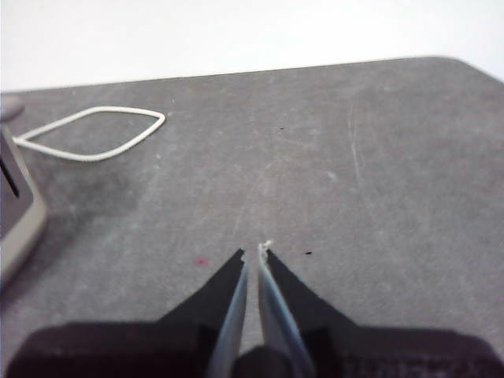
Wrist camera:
[request] left or right of the gripper, the toaster located at 16,213? Answer in a sentence.
[reply] It's left for the toaster located at 16,213.
[request] Suppose you drive the end effector forward by 0.3 m. Would you still come up short of the toaster located at 16,213? Yes or no?
[reply] No
